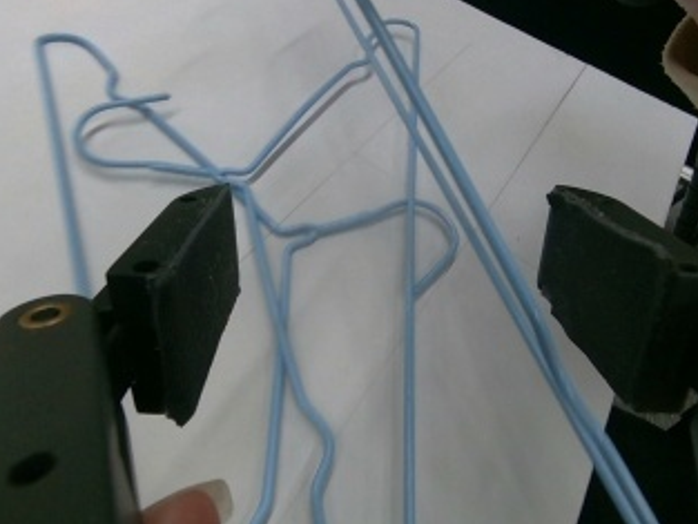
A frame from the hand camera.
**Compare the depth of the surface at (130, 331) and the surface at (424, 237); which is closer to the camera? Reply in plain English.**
the surface at (130, 331)

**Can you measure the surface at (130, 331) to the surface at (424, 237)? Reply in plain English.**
Best guess: 22.4 centimeters.

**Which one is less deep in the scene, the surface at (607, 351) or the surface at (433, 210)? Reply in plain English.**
The surface at (607, 351) is closest.

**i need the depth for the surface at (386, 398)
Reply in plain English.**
I'd estimate 22.6 centimeters.

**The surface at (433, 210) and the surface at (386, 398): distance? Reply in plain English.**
They're about 12.3 centimeters apart.

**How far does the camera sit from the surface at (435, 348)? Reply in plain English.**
It's roughly 24.5 centimeters from the lens.

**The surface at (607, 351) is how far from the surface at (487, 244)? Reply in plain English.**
The distance is about 20.8 centimeters.

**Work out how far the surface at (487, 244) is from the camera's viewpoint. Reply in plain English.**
29.0 centimeters.

